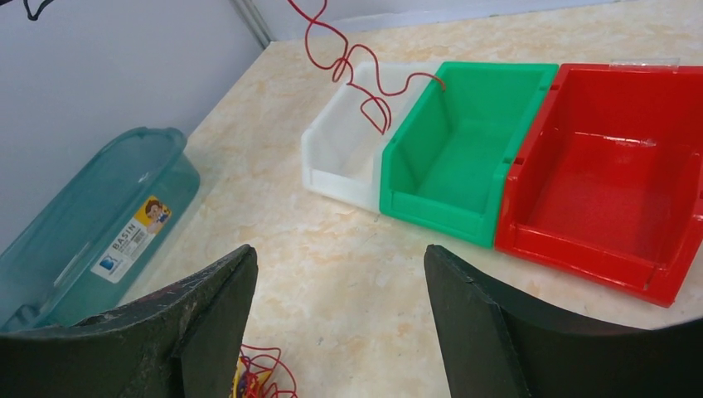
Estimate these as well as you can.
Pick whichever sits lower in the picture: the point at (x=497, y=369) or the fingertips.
the point at (x=497, y=369)
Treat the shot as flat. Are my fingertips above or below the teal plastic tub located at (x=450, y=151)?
below
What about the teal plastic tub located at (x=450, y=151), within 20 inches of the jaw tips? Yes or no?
yes
